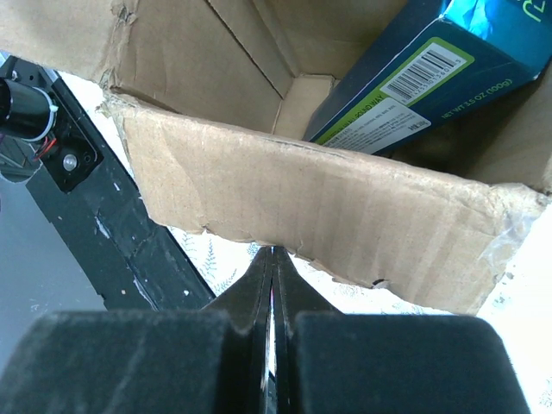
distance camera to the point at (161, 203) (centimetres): 14.9
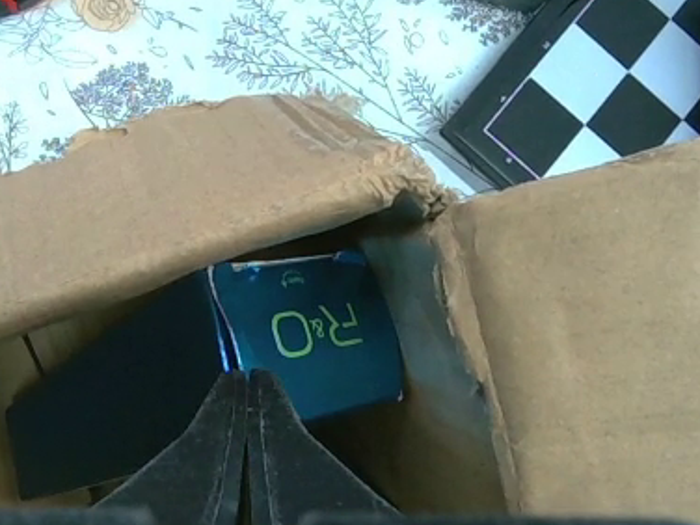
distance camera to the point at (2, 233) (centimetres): 13.2
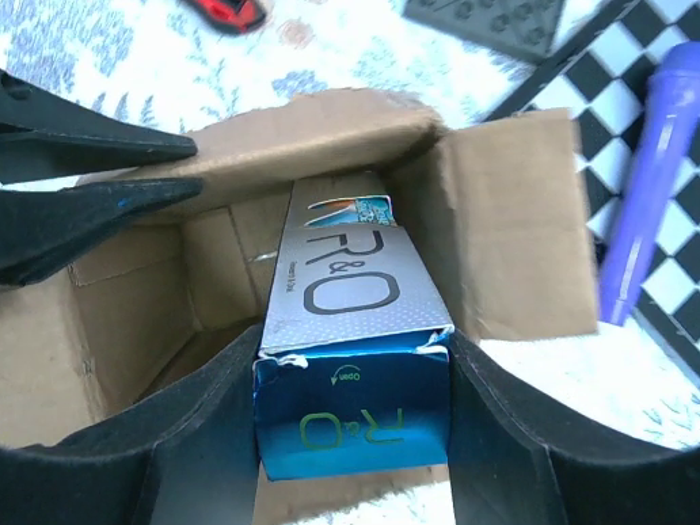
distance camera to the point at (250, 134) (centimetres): 23.4
